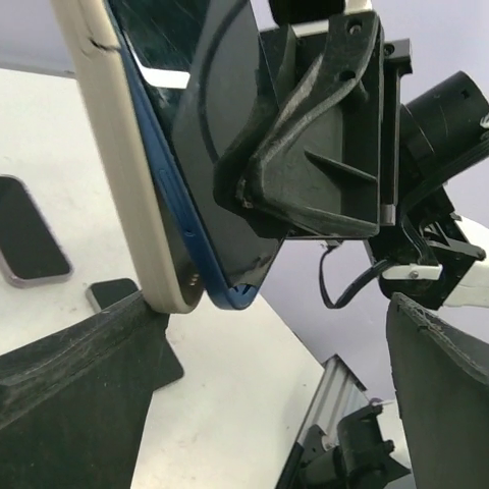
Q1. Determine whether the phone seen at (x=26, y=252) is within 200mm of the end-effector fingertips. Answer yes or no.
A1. no

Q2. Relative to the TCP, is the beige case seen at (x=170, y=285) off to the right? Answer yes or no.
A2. no

